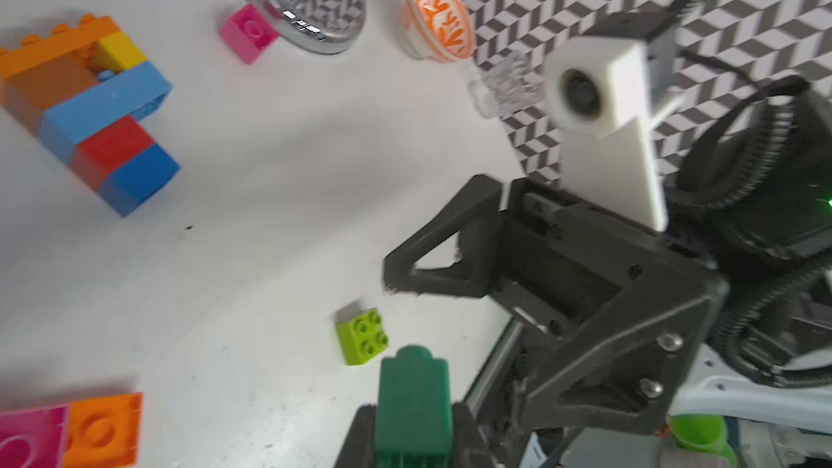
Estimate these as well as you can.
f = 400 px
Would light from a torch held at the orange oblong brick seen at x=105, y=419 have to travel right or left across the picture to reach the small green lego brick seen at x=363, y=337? Right.
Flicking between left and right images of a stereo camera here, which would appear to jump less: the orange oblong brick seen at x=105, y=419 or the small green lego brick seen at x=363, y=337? The small green lego brick.
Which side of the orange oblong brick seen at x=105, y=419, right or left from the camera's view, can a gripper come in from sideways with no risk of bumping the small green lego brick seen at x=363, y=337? Left.
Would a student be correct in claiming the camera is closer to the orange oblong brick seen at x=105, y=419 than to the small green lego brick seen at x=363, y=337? Yes.
